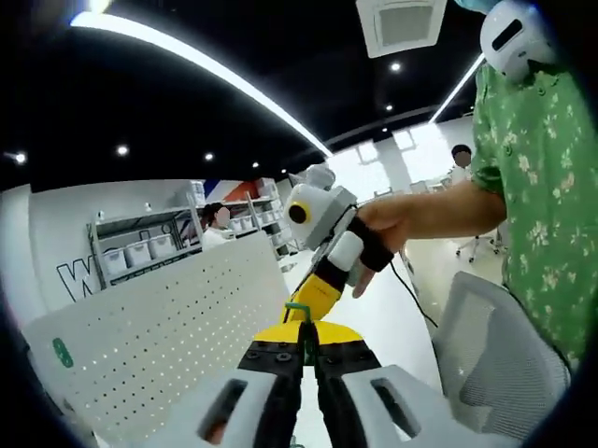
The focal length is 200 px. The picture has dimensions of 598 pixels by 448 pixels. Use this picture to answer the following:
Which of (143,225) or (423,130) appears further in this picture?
(423,130)

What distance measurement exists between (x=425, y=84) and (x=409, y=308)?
4.980 m

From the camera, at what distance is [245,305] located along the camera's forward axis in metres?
0.460

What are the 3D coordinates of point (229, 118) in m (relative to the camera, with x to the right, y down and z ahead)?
(-1.198, -1.773, 2.645)

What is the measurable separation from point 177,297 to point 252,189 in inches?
202.55

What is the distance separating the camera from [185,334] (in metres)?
0.283

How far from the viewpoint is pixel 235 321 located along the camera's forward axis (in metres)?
0.412

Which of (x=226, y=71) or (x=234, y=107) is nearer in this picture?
(x=226, y=71)

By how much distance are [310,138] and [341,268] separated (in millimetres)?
4046

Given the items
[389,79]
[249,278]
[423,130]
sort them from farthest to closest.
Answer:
[423,130], [389,79], [249,278]

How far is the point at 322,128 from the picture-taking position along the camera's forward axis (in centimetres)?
429.4

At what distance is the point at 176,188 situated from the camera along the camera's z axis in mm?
2898

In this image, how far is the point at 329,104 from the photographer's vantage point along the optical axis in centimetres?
333.1

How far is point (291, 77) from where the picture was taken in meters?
2.251

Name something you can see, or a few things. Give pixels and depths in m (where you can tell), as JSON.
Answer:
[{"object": "white perforated mounting plate", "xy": [140, 345]}, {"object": "green hook", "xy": [306, 313], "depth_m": 0.121}]

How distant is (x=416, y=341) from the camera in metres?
0.361

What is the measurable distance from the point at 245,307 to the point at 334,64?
3.222 metres

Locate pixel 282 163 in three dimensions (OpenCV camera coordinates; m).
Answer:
(-0.608, -1.833, 5.357)
